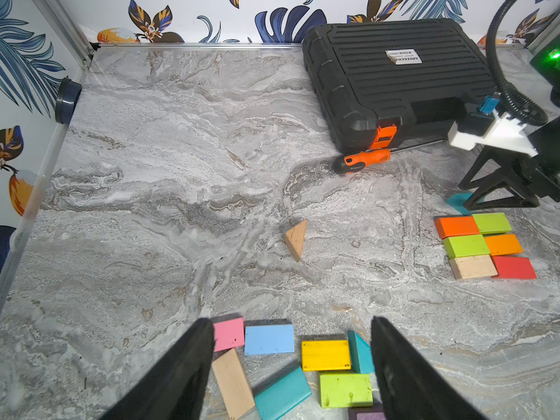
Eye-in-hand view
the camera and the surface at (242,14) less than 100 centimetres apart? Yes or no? Yes
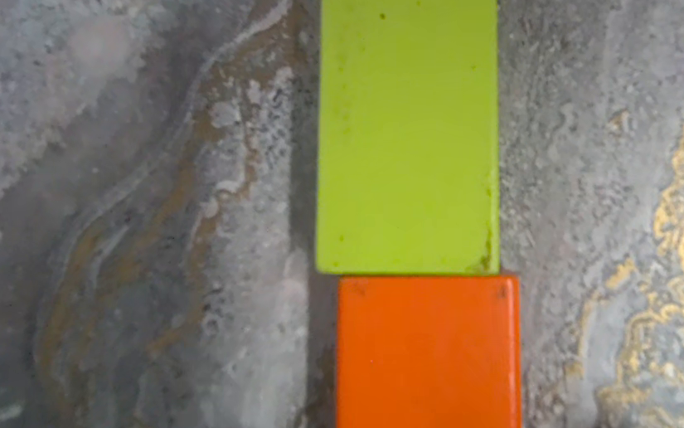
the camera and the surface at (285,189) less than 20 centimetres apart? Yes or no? Yes
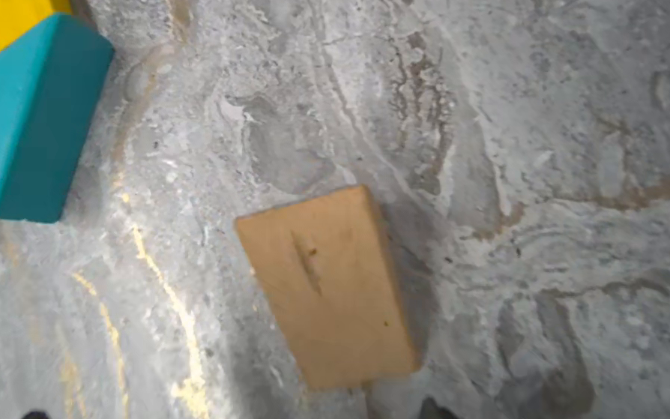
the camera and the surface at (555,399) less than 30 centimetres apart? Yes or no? Yes
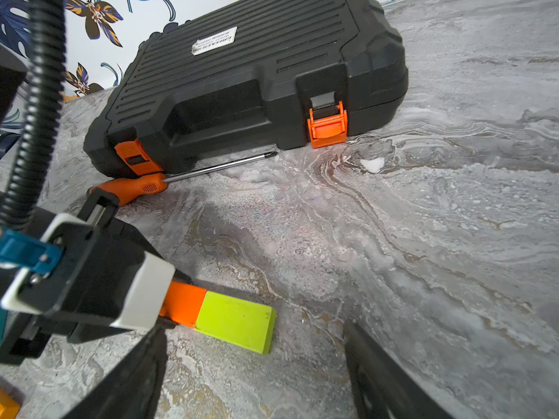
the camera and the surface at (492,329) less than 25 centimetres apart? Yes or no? Yes
